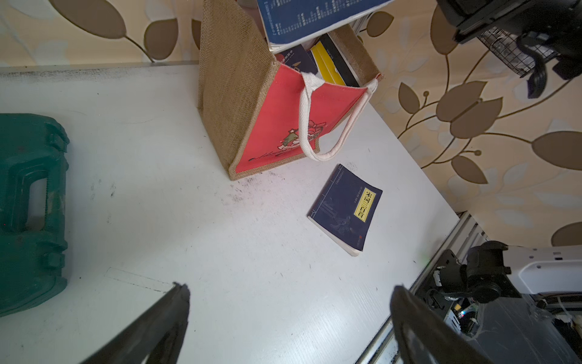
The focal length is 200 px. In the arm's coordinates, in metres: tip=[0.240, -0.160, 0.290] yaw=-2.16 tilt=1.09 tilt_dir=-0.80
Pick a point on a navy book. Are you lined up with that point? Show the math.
Navy book: at (344, 207)
Where the gripper would land if lowered straight down: (224, 315)
Gap right in the picture ≈ 0.234 m
Gap up in the picture ≈ 0.200 m
Picture right, in the arm's axes = (cos(yaw), sin(yaw)) = (cos(-2.16), sin(-2.16)) = (-0.556, -0.831)
Picture up, in the arm's axes = (-sin(yaw), cos(yaw)) = (0.831, -0.556)
Move = gap right * picture right + gap up * picture up = 0.234 * (-0.556, -0.831) + 0.200 * (0.831, -0.556) = (0.036, -0.306) m
Goal = tip + move = (0.240, -0.160) + (0.036, -0.306) = (0.276, -0.466) m
Distance to move = sqrt(0.036^2 + (-0.306)^2) = 0.308 m
Lined up (within 0.02 m)? 0.308 >= 0.02, so no
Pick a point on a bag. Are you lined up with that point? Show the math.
Bag: at (267, 108)
Where the gripper would land if lowered straight down: (224, 315)
Gap right in the picture ≈ 0.000 m
Gap up in the picture ≈ 0.227 m
Picture right, in the arm's axes = (cos(yaw), sin(yaw)) = (cos(-2.16), sin(-2.16)) = (-0.556, -0.831)
Picture up, in the arm's axes = (-sin(yaw), cos(yaw)) = (0.831, -0.556)
Move = gap right * picture right + gap up * picture up = 0.000 * (-0.556, -0.831) + 0.227 * (0.831, -0.556) = (0.189, -0.126) m
Goal = tip + move = (0.240, -0.160) + (0.189, -0.126) = (0.429, -0.286) m
Distance to move = sqrt(0.189^2 + (-0.126)^2) = 0.227 m
Lined up (within 0.02 m)? 0.227 >= 0.02, so no
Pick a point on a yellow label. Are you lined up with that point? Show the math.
Yellow label: at (362, 209)
Where the gripper would land if lowered straight down: (224, 315)
Gap right in the picture ≈ 0.285 m
Gap up in the picture ≈ 0.205 m
Picture right, in the arm's axes = (cos(yaw), sin(yaw)) = (cos(-2.16), sin(-2.16)) = (-0.556, -0.831)
Picture up, in the arm's axes = (-sin(yaw), cos(yaw)) = (0.831, -0.556)
Move = gap right * picture right + gap up * picture up = 0.285 * (-0.556, -0.831) + 0.205 * (0.831, -0.556) = (0.012, -0.351) m
Goal = tip + move = (0.240, -0.160) + (0.012, -0.351) = (0.252, -0.511) m
Distance to move = sqrt(0.012^2 + (-0.351)^2) = 0.351 m
Lined up (within 0.02 m)? 0.351 >= 0.02, so no
